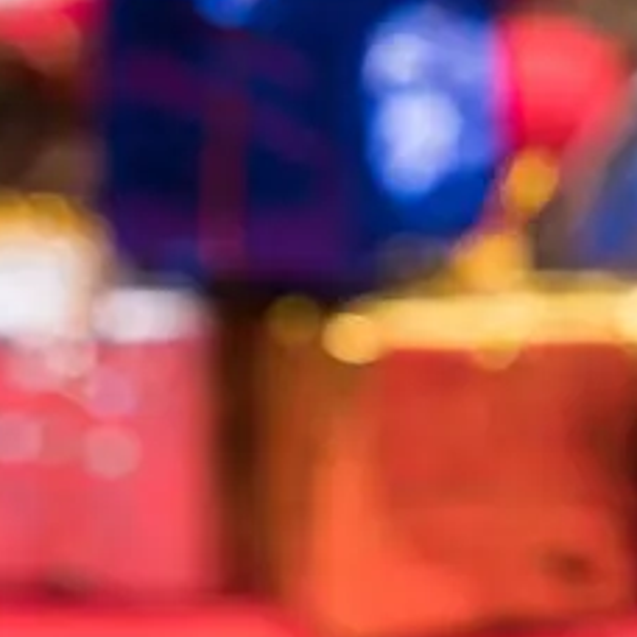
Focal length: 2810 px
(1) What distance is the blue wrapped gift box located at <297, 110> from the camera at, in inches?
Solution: 11.0 inches
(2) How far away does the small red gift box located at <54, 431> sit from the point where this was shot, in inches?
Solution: 11.4 inches
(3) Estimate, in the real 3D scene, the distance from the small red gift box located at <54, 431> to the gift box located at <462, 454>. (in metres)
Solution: 0.045 metres
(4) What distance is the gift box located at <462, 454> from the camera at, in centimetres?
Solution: 27.5 centimetres
